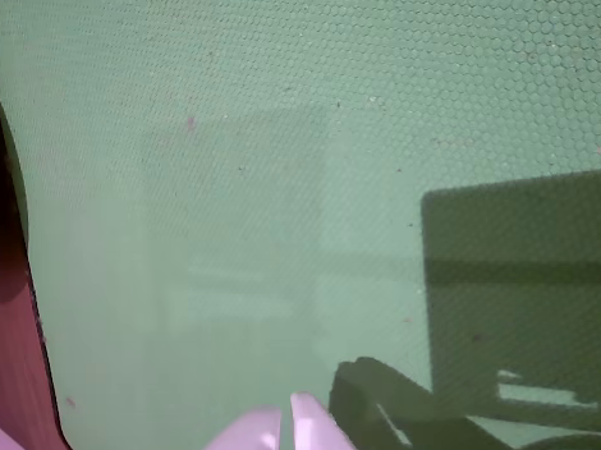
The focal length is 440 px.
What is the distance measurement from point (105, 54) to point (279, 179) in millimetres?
73

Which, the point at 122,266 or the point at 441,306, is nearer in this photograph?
the point at 441,306

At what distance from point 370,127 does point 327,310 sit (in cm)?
5.1

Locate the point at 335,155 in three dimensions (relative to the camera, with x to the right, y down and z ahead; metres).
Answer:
(0.008, -0.017, 0.111)

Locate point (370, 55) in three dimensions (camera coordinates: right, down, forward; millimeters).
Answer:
(14, -36, 100)

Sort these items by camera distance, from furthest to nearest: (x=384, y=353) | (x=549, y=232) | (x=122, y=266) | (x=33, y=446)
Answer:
(x=33, y=446) → (x=122, y=266) → (x=384, y=353) → (x=549, y=232)

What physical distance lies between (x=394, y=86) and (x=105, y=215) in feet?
0.384

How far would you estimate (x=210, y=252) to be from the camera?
14.2cm

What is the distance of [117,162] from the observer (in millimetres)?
151

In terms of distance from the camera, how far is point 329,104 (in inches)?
4.25

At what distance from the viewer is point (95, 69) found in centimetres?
14.3

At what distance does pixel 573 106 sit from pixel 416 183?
3.0 centimetres

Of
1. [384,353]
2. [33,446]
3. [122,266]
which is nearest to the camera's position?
[384,353]

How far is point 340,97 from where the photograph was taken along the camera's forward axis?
10.6 centimetres

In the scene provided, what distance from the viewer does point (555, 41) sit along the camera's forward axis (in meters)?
0.085

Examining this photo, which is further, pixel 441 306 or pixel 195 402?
pixel 195 402

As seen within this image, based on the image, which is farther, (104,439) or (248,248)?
(104,439)

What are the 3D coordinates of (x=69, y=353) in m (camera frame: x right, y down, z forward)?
(-0.119, 0.067, 0.213)

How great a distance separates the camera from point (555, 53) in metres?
0.086

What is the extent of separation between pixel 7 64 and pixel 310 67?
0.444 ft

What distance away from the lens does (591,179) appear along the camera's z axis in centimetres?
8.9

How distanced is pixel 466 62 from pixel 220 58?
0.197ft

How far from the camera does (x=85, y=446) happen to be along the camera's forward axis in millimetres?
238
